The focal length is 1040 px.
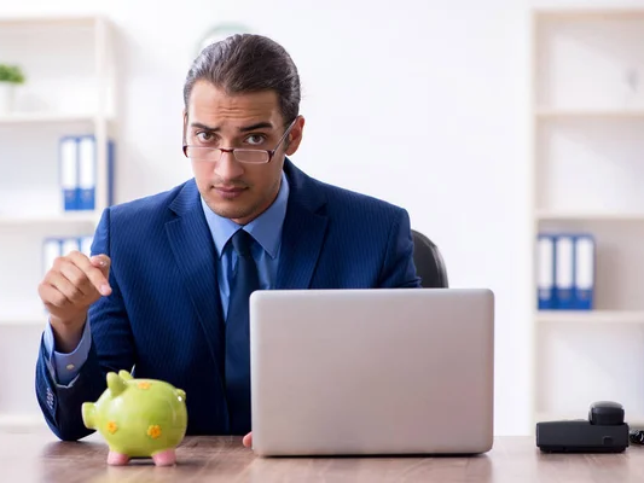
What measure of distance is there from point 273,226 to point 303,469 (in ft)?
2.46

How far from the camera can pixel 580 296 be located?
3852 millimetres

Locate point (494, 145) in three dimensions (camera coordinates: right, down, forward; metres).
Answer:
(0.68, -0.38, 4.08)

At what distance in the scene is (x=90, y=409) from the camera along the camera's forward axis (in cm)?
140

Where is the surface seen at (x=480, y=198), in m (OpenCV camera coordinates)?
(0.62, -0.17, 4.07)

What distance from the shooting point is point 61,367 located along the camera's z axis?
1.67 meters

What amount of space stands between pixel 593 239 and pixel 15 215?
2.28 m

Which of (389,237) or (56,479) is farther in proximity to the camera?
(389,237)

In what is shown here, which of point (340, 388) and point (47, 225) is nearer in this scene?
point (340, 388)

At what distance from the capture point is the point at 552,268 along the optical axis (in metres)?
3.84

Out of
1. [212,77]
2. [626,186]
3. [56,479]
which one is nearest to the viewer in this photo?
[56,479]

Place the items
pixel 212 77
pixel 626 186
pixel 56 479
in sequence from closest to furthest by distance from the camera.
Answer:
1. pixel 56 479
2. pixel 212 77
3. pixel 626 186

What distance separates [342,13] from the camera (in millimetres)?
4117

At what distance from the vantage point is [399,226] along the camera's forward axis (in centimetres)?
207

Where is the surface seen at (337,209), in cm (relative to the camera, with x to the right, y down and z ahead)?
(3, -6, 209)

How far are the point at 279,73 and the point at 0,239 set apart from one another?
2.60 m

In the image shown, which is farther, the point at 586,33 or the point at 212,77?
the point at 586,33

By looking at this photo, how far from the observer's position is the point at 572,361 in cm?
409

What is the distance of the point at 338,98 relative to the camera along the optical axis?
411 centimetres

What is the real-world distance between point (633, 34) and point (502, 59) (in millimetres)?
528

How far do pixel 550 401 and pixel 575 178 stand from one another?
887mm

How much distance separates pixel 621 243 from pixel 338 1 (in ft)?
4.82

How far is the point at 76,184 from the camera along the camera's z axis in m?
3.96
